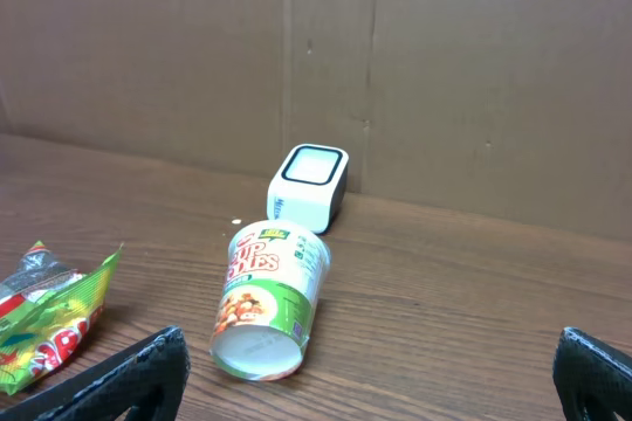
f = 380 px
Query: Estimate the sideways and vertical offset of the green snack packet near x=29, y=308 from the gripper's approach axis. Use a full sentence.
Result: It's 0.267 m to the left and 0.122 m down in the gripper's frame.
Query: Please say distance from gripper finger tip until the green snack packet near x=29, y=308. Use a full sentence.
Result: The green snack packet near x=29, y=308 sits 0.335 m from the gripper's fingertips.
